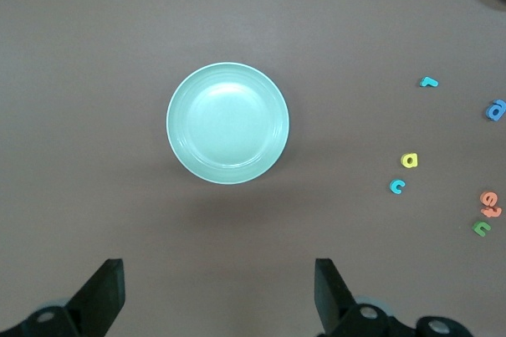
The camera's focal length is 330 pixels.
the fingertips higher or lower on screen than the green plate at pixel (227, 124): lower
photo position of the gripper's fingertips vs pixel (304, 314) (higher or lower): higher
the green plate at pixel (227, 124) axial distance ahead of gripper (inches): 15
